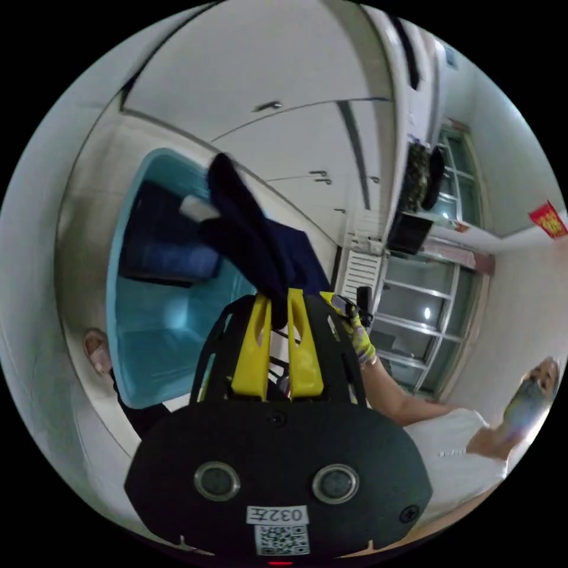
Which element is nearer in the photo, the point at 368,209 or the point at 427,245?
the point at 368,209

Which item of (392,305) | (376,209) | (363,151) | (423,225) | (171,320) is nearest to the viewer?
(363,151)

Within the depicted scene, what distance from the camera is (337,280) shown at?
7.455 ft

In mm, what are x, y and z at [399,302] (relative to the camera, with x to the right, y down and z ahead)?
(1708, 192, 2123)

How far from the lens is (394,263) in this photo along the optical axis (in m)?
2.15

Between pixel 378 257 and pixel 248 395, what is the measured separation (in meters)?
2.31

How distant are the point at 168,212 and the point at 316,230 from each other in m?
1.38

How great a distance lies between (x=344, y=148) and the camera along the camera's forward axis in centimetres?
36.6

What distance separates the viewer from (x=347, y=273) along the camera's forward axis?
218.7 cm

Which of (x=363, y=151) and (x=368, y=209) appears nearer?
(x=363, y=151)

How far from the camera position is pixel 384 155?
33.3 centimetres

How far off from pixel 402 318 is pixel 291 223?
215.9 cm

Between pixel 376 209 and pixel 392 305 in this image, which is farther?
pixel 392 305

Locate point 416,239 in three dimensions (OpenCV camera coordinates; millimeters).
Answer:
(1430, -548, 1424)

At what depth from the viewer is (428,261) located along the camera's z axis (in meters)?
1.88

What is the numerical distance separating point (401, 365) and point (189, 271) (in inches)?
117.43

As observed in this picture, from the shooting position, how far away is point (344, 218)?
1.01m

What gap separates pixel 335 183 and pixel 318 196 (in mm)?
184

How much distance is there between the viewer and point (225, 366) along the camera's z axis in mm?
68

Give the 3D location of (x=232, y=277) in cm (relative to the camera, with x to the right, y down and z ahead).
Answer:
(-15.0, -3.4, 46.5)

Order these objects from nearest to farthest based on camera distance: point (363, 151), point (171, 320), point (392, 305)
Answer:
1. point (363, 151)
2. point (171, 320)
3. point (392, 305)

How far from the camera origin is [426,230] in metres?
1.23

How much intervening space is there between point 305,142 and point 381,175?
0.922ft
